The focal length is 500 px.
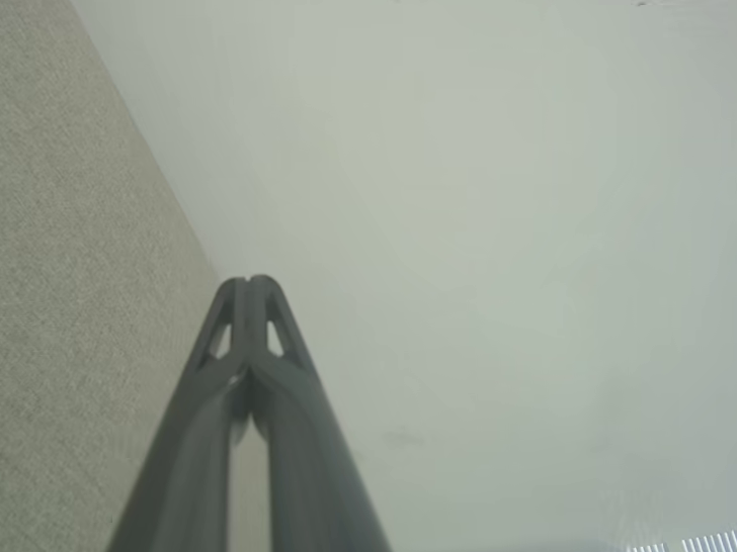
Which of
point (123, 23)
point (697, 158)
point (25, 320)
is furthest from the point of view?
point (697, 158)

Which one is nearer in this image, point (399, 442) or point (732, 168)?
point (732, 168)

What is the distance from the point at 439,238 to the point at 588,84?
24.2cm

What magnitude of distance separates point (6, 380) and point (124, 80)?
45.6cm

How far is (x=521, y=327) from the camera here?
2.615ft

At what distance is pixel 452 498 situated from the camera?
1059mm

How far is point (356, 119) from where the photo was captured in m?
0.581

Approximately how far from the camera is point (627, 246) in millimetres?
731

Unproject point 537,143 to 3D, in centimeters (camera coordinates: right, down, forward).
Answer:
(19.7, -16.0, 62.8)

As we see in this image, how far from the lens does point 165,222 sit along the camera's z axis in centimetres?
34.9

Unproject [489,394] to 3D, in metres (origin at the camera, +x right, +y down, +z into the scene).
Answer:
(0.196, 0.195, 0.879)

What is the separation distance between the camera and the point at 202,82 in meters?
0.532

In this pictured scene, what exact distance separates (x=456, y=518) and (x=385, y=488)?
18.7 centimetres

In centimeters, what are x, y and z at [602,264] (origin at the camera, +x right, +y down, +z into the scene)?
(31.5, -1.8, 74.3)

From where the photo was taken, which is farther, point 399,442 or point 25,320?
point 399,442

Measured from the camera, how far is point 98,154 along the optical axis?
0.920 feet

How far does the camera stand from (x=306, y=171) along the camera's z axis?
0.609m

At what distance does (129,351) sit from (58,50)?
18.8 centimetres

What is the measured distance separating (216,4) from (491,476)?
3.076 feet

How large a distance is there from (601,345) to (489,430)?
240mm

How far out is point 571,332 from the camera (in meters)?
0.813

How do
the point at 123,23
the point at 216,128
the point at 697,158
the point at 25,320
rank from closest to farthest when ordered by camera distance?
the point at 25,320 < the point at 123,23 < the point at 216,128 < the point at 697,158

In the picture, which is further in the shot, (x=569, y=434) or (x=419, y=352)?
(x=569, y=434)
